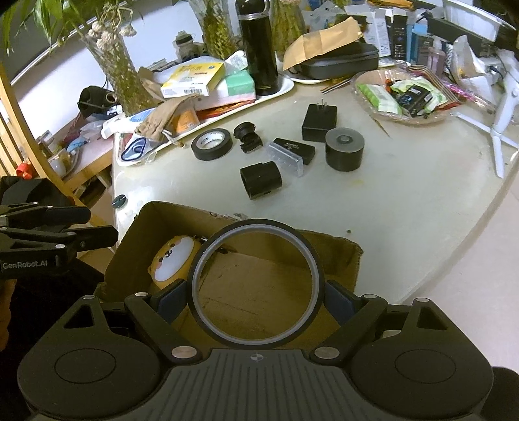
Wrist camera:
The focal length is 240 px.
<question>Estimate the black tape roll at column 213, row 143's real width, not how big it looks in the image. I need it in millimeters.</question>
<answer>70</answer>
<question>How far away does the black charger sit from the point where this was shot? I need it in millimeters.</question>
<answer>381</answer>
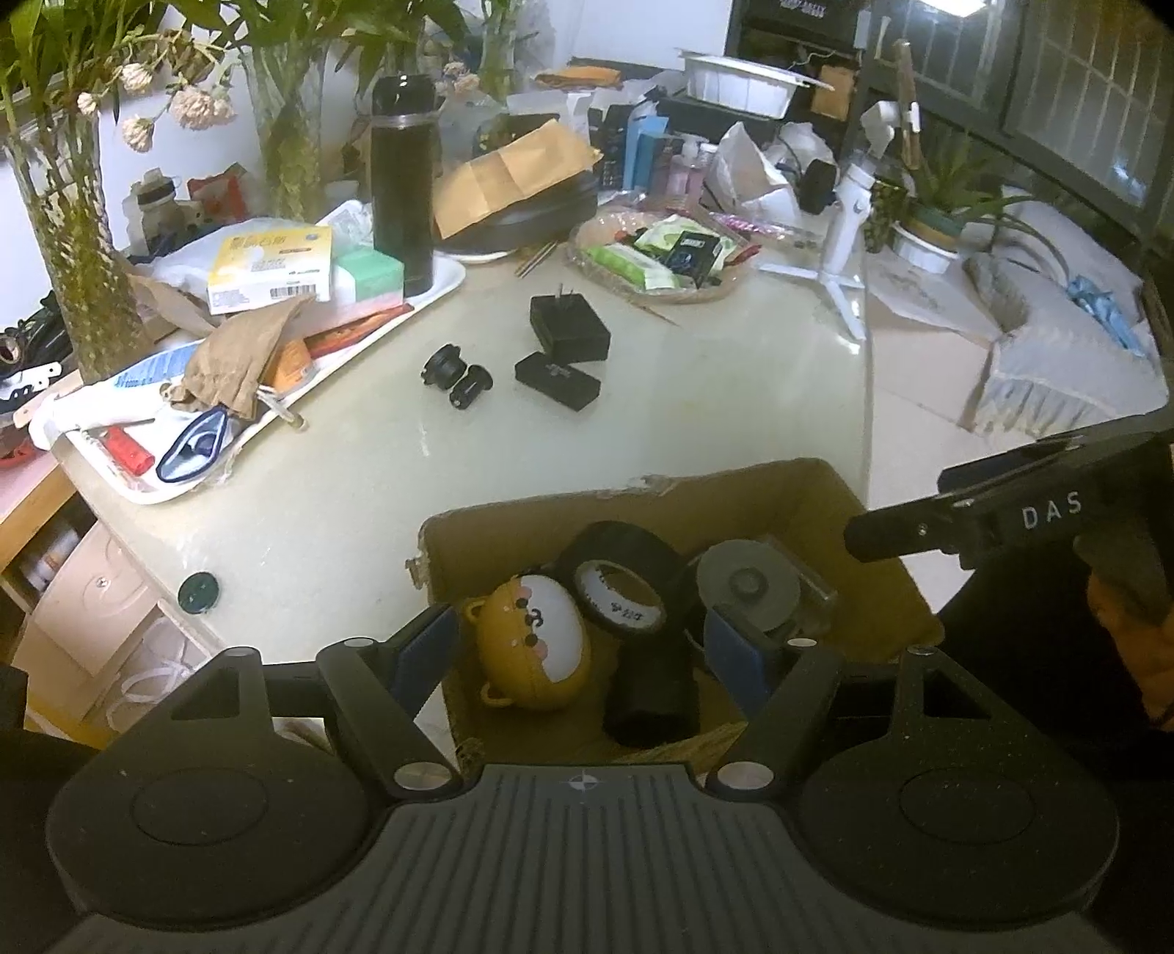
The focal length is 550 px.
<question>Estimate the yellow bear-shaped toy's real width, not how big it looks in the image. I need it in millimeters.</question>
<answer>51</answer>
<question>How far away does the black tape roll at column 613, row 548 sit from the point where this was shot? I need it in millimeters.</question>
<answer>264</answer>
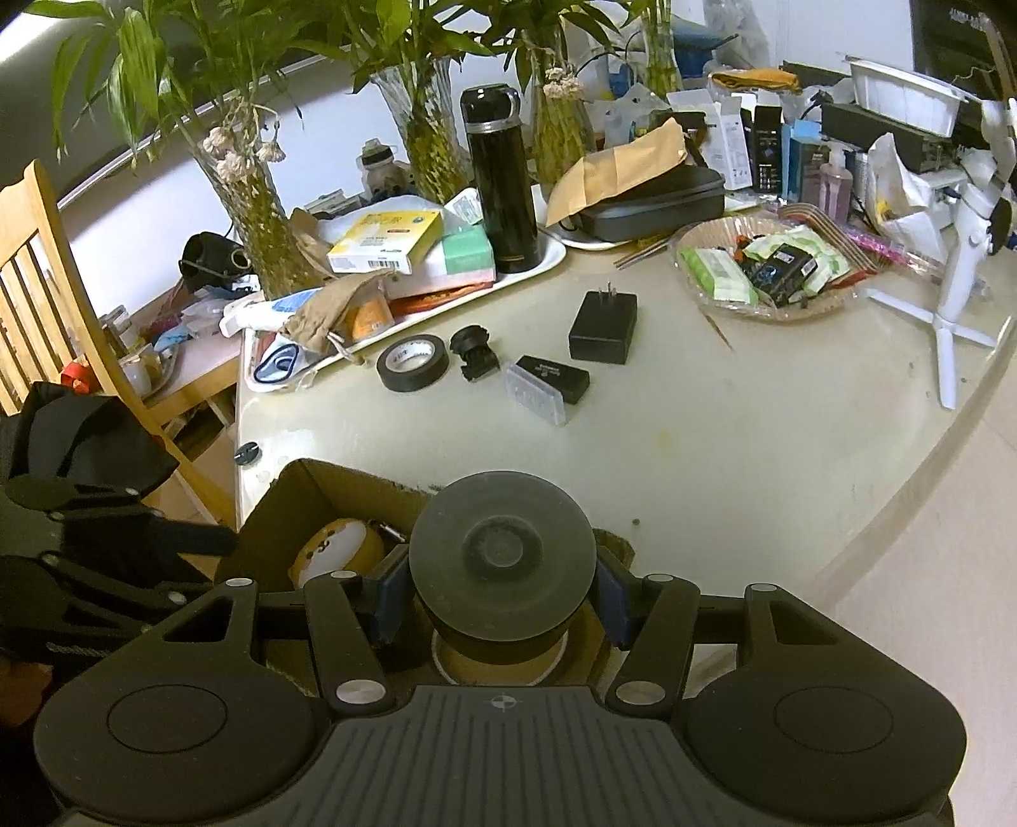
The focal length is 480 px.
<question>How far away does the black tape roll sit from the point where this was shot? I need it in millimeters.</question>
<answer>494</answer>
